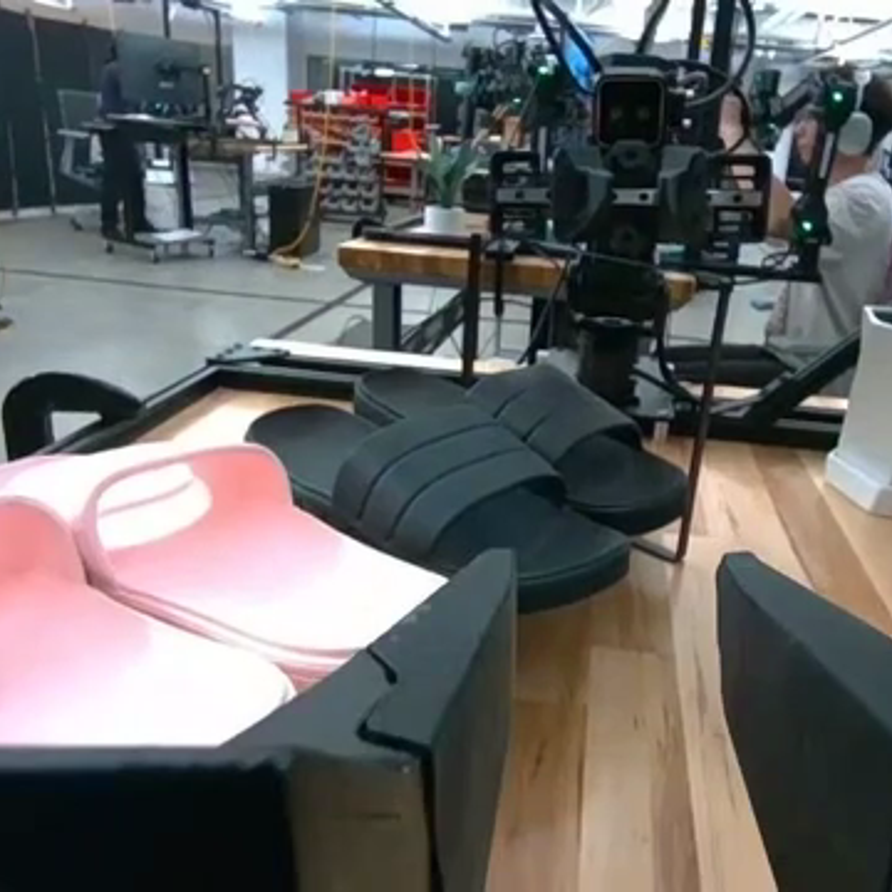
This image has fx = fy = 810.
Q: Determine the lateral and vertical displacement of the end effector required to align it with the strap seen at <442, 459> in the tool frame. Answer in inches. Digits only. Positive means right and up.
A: (-2.5, -3.1)
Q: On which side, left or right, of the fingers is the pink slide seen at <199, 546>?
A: left
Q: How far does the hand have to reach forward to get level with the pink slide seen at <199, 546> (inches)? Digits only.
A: 7.9
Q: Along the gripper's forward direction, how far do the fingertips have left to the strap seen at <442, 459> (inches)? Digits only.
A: 10.3
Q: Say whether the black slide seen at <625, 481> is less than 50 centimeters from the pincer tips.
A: Yes
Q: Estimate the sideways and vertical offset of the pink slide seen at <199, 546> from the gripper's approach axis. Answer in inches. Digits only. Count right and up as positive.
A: (-6.2, -3.7)
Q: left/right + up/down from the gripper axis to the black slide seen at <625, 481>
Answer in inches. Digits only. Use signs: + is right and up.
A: (1.1, -4.4)
